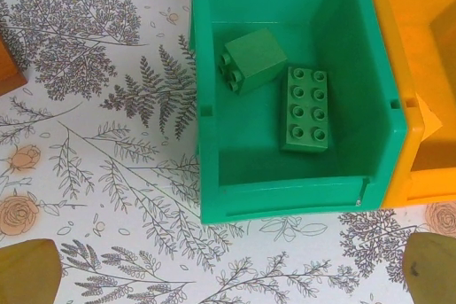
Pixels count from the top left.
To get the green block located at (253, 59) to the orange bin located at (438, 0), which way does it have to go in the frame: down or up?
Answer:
up
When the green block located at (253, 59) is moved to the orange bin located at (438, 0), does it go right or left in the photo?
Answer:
right
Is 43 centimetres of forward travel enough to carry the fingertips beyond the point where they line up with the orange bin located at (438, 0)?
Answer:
yep
